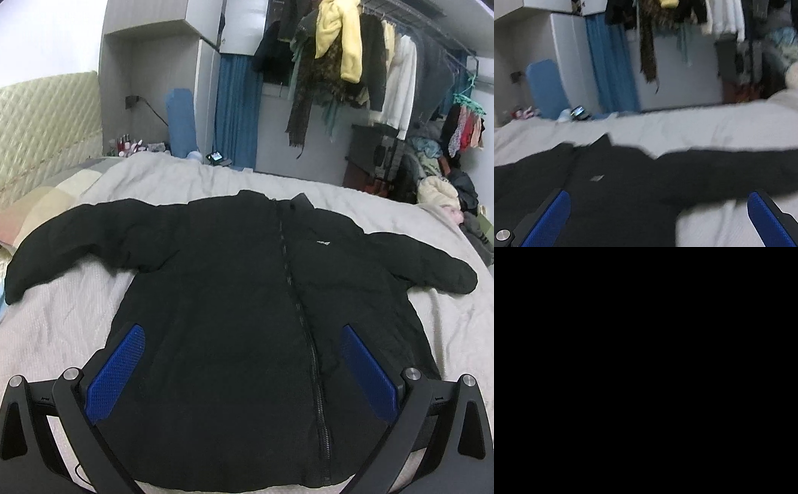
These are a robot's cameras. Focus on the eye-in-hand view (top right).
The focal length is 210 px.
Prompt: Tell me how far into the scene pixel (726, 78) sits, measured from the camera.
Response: 205.2 cm

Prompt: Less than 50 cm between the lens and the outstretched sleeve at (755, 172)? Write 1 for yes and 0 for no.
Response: 1

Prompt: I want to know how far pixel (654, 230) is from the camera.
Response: 36.3 cm

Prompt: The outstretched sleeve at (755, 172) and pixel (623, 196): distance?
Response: 30.4 cm

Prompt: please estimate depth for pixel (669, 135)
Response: 77.1 cm

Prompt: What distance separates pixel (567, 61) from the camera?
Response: 160.6 cm

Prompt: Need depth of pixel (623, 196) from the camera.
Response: 45.6 cm

